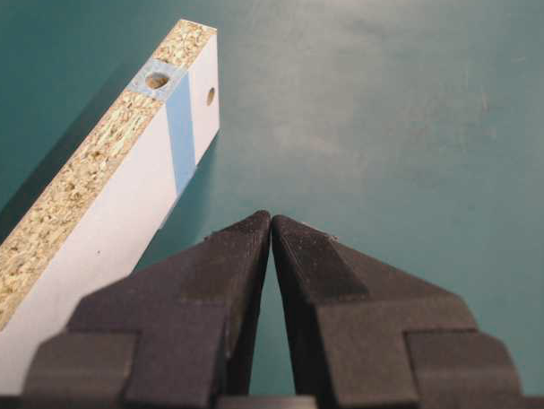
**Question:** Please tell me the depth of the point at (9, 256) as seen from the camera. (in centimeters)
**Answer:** The estimated depth of the point at (9, 256) from the camera is 14.4 cm.

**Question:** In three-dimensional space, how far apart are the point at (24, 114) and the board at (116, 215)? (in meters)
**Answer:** The estimated distance from the board at (116, 215) to the point at (24, 114) is 0.105 m.

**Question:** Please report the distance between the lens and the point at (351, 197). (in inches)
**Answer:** Relative to the camera, the point at (351, 197) sits at a depth of 9.1 in.

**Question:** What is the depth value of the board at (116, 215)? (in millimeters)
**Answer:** The estimated depth of the board at (116, 215) from the camera is 173 mm.

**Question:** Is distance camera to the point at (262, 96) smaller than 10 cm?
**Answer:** no

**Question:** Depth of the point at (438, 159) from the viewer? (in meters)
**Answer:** Seen from the camera, the point at (438, 159) lies at a depth of 0.248 m.

